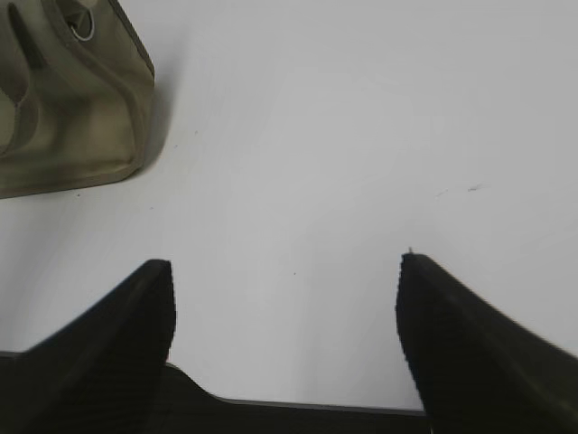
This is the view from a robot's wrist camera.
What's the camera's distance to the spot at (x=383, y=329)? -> 0.332 meters
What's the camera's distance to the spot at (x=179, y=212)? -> 0.411 meters
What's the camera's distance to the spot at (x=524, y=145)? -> 0.404 meters
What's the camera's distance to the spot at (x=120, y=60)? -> 0.414 meters
